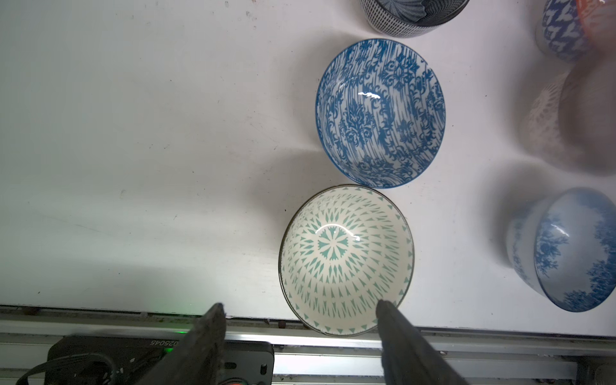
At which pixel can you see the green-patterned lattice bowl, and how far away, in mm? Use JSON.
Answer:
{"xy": [347, 259], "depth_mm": 230}

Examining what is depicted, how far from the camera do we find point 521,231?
0.23 meters

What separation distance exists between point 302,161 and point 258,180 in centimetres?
4.9

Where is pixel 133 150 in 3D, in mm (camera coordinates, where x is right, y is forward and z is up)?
(-162, 205, 35)

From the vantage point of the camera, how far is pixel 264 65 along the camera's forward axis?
221 mm

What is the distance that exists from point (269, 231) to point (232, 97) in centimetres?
13.3

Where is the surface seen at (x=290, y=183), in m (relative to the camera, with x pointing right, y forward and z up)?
(-0.015, 0.227, 0.007)

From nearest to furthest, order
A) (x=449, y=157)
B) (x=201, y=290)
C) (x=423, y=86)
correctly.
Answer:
(x=423, y=86)
(x=201, y=290)
(x=449, y=157)

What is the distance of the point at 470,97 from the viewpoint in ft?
0.84

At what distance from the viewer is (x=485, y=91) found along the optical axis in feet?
0.85

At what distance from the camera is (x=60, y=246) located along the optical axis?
19.8cm

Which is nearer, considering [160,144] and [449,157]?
[160,144]

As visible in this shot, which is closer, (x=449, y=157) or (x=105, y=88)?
(x=105, y=88)

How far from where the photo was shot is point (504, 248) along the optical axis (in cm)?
26.8

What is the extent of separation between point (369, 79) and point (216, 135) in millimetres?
160

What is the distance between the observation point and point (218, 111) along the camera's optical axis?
21.5 centimetres

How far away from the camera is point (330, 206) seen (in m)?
0.22

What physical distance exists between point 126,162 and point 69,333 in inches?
6.12
